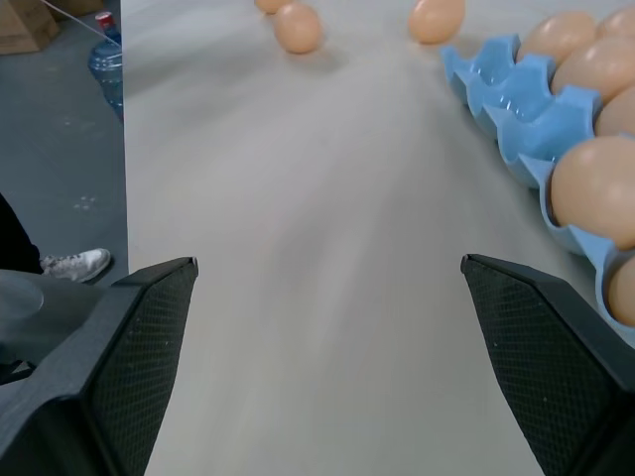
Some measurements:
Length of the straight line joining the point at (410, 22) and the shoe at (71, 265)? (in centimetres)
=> About 114.2 cm, straight-line.
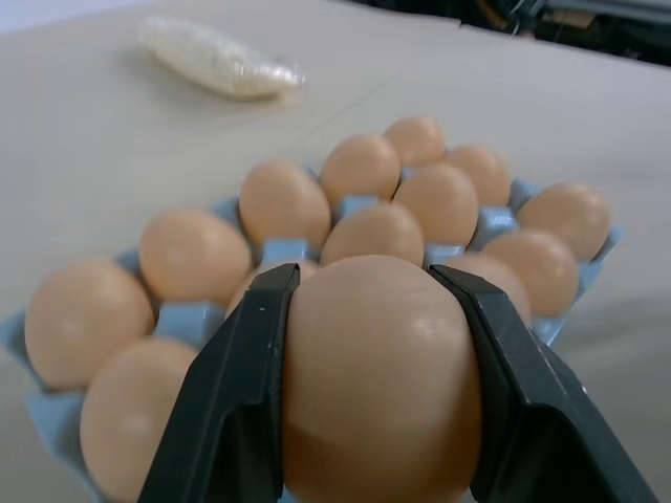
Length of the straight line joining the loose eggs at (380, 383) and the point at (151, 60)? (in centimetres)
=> About 46.4 cm, straight-line.
